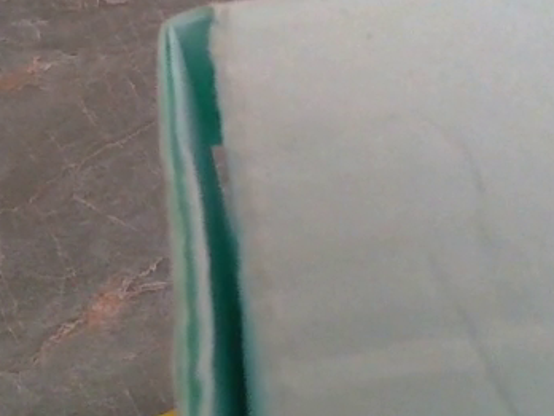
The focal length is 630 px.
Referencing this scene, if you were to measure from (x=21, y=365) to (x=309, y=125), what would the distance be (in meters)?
0.187

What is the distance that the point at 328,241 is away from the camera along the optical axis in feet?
0.209

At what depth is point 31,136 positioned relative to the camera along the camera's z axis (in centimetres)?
24.6

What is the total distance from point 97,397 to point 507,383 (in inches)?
7.66

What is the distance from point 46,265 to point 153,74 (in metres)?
0.099

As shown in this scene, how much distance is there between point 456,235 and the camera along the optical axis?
0.063 meters

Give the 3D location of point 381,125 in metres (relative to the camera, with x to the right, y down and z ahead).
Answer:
(0.011, -0.009, 0.068)

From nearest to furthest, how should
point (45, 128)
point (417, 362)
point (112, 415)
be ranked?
1. point (417, 362)
2. point (112, 415)
3. point (45, 128)

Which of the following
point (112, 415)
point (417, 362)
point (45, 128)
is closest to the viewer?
point (417, 362)

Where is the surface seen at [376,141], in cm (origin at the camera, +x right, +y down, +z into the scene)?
(1.1, -0.7, 6.7)

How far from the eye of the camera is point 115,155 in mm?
259

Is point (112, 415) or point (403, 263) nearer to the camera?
point (403, 263)

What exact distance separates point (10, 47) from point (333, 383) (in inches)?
9.59

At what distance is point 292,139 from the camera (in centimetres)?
6.7

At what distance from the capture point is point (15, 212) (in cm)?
23.4

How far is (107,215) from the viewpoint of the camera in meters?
0.249

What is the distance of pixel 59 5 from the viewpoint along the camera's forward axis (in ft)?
0.892

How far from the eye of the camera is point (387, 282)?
6.2 centimetres

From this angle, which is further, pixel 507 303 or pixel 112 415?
pixel 112 415

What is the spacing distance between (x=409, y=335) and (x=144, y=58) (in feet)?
0.805

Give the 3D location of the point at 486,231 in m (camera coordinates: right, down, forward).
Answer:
(0.021, 0.002, 0.063)

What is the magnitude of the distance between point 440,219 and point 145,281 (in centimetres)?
19.6
